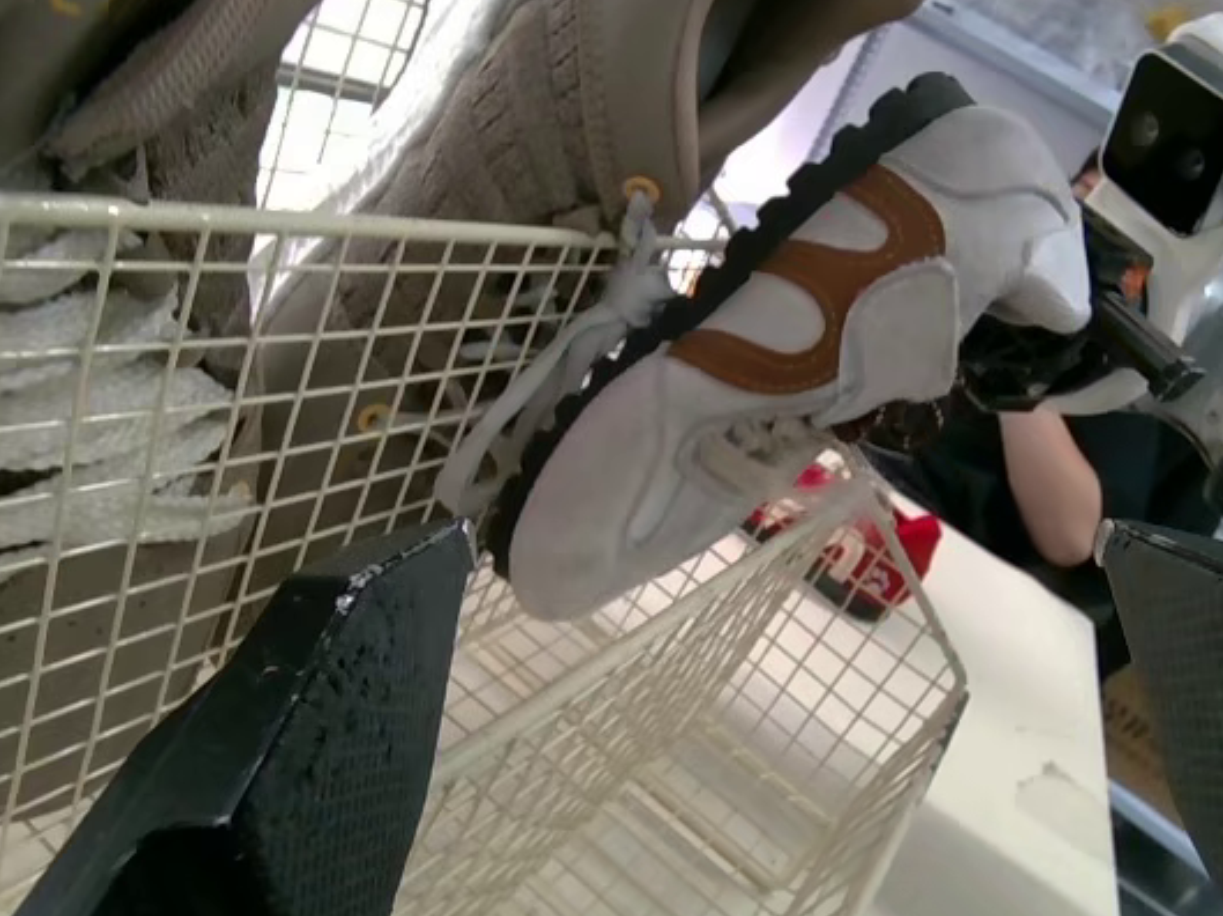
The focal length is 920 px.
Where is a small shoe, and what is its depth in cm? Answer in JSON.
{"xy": [835, 311], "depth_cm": 19.2}
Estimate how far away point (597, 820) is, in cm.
32.8
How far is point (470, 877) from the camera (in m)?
0.243
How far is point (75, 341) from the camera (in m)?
0.118
